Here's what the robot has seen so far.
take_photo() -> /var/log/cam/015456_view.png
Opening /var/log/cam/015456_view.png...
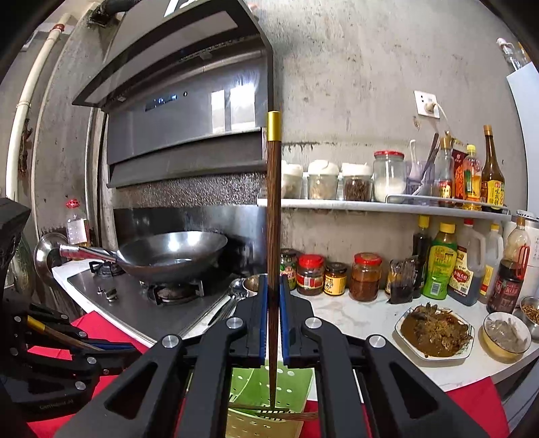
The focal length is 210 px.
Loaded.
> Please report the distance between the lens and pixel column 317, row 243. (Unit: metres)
0.641 m
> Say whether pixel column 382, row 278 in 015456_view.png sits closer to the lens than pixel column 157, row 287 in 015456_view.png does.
nope
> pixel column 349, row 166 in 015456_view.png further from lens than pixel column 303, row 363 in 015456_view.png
yep
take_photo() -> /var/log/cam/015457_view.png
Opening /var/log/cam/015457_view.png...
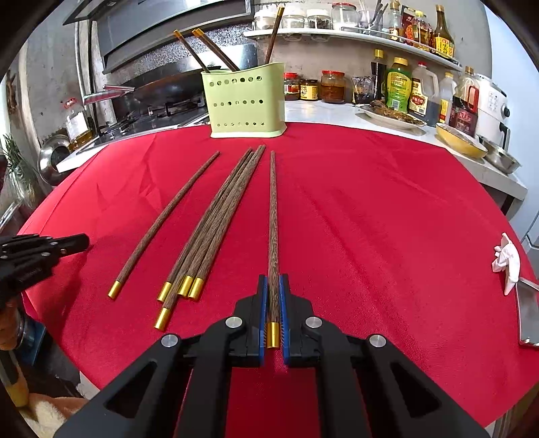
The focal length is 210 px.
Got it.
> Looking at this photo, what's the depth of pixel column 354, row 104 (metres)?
0.649 m
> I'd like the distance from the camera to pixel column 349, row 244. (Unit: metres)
0.157 m
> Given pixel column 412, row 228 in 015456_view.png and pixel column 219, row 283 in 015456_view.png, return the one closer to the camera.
pixel column 412, row 228 in 015456_view.png
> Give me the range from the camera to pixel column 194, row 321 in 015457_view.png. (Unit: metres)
0.117 m
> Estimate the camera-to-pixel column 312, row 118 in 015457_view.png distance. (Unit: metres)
0.455 m
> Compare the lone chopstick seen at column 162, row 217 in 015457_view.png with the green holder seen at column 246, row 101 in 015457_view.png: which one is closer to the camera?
the lone chopstick
